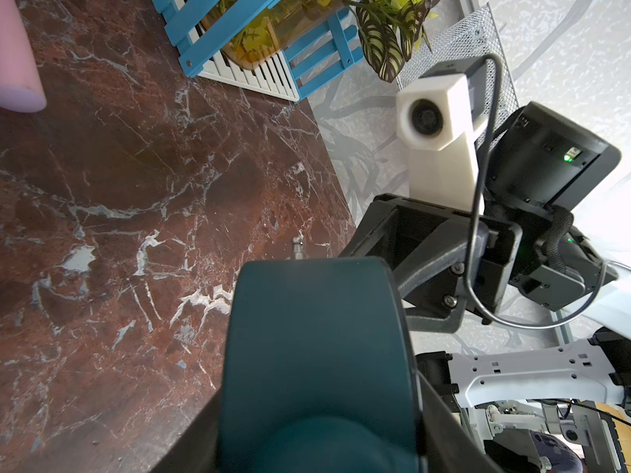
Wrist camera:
Camera distance of the surface at <430, 264>?
A. 6.7 centimeters
B. 13.7 centimeters
B. 13.7 centimeters
Of the two, the surface at <168, 112> and the surface at <56, 261>, which is closest to the camera?
A. the surface at <168, 112>
B. the surface at <56, 261>
B. the surface at <56, 261>
Guess how far the surface at <443, 358> is from the lens.
A. 43.7 centimeters
B. 74.3 centimeters
C. 25.7 centimeters
A. 43.7 centimeters
92 centimeters — is the surface at <481, 392> closer than that to the camera?
A. No
B. Yes
B. Yes
Depth to the surface at <59, 209>, please.
A. 18.9 centimeters
B. 31.0 centimeters
A. 18.9 centimeters
